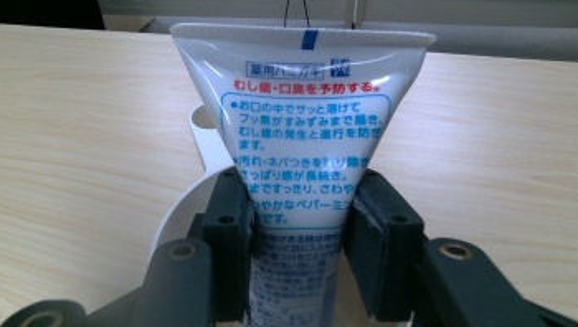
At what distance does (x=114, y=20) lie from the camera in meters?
1.598

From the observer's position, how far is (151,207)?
24.1 centimetres

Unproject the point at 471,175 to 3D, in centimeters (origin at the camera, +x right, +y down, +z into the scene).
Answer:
(12.6, 0.9, 25.7)

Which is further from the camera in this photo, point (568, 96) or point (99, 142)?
point (568, 96)

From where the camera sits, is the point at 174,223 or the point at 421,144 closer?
the point at 174,223

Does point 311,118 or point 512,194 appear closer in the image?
point 311,118

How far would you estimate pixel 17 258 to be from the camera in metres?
0.213

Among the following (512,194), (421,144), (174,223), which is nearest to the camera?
(174,223)

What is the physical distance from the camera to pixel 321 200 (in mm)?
85

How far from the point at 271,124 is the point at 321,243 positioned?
1.22 inches

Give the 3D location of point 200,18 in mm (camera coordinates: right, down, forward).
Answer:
(-358, -583, 1440)

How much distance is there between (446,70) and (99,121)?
0.329 metres

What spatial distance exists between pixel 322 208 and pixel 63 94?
0.359m

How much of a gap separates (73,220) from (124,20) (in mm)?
1689

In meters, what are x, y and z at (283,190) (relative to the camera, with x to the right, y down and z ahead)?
(-0.001, 0.006, 0.085)

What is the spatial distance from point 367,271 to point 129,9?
5.474ft

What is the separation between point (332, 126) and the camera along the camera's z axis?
0.083 metres

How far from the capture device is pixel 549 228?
22.5cm

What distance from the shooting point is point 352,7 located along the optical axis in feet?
4.353

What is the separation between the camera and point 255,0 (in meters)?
1.354

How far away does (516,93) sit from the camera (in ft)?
1.067

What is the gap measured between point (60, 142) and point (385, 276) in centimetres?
30.9

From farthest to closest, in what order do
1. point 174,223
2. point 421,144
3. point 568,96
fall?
1. point 568,96
2. point 421,144
3. point 174,223
